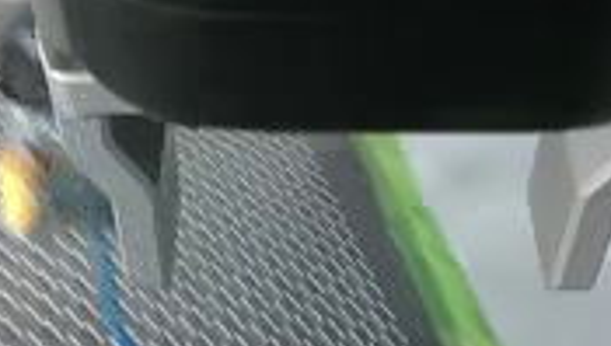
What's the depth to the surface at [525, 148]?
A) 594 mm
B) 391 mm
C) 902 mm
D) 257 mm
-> C
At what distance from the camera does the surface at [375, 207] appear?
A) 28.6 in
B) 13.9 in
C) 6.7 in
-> A
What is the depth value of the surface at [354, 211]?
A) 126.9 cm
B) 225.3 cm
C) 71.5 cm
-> C
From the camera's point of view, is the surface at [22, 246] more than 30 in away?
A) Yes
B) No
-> B
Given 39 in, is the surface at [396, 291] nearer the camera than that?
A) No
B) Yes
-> B
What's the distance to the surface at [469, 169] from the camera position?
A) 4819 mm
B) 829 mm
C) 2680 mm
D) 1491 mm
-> B
